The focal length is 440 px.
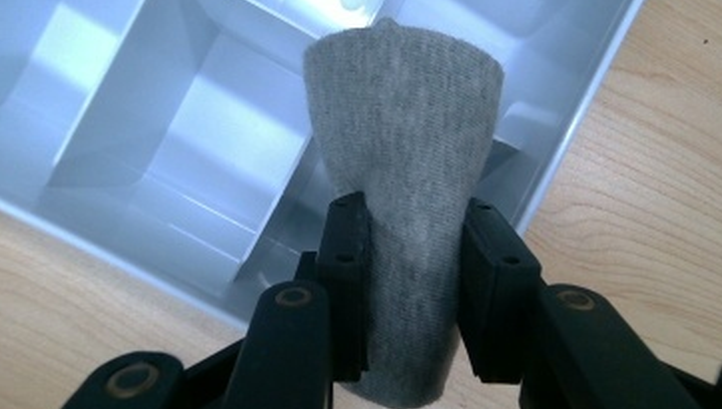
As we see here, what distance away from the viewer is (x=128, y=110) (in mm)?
152

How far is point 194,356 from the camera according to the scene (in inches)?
7.35

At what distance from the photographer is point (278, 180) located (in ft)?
0.607

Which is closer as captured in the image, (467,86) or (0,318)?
(467,86)

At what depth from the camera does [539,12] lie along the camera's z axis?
18.0cm

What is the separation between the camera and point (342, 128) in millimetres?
91

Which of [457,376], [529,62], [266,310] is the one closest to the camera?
[266,310]

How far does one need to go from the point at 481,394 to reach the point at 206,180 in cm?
15.2

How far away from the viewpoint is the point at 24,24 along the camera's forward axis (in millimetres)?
173

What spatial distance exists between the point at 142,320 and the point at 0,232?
0.069m

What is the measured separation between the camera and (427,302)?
0.087 m

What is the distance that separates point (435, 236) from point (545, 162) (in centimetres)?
4.7

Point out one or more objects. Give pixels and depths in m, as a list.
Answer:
- rolled grey sock (409, 186): 0.086 m

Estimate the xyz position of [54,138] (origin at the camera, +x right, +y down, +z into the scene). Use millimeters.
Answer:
(-122, -26, 175)

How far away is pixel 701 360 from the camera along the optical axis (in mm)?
193

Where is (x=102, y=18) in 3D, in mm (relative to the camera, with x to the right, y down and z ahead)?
(-106, -76, 182)

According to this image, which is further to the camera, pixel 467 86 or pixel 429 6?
pixel 429 6
